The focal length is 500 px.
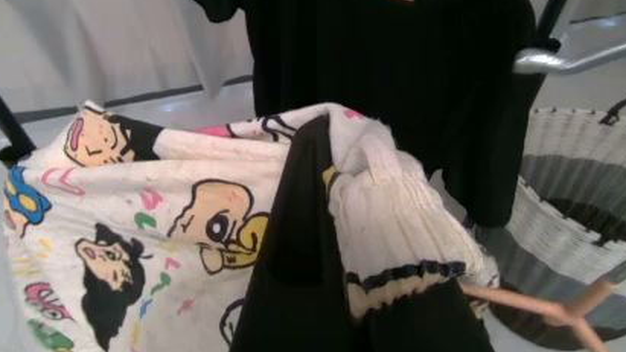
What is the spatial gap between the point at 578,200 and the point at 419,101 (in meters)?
0.851

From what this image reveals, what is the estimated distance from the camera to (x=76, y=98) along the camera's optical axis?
4.935 ft

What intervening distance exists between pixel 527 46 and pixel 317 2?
22.2cm

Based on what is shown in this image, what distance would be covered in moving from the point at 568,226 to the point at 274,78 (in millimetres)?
542

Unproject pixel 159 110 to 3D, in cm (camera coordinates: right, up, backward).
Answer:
(-51.1, 21.8, -161.3)

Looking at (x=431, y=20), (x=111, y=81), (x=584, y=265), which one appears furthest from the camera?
(x=111, y=81)

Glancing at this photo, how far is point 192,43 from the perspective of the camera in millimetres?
1447

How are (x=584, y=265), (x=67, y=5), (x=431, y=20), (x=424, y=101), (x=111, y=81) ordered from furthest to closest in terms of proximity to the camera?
(x=111, y=81) → (x=67, y=5) → (x=584, y=265) → (x=424, y=101) → (x=431, y=20)

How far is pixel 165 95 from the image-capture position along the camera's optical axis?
1.638 m

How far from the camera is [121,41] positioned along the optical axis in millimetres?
1477

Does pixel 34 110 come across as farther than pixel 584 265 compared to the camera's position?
Yes

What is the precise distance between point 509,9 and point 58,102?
153.1 cm

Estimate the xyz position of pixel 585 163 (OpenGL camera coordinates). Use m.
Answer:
(0.599, 0.028, -1.104)

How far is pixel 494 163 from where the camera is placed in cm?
52.4

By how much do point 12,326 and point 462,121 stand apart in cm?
122.3

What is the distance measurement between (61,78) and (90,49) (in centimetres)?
12.4

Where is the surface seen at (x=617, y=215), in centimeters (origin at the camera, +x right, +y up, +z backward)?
(70.6, -9.1, -117.4)

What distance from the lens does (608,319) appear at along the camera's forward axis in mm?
995

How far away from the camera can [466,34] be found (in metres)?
0.448

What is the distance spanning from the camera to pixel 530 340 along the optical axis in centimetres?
116.7

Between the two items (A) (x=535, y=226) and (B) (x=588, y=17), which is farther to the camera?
(B) (x=588, y=17)

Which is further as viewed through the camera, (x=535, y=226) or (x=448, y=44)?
(x=535, y=226)

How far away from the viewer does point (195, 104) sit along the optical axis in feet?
5.355
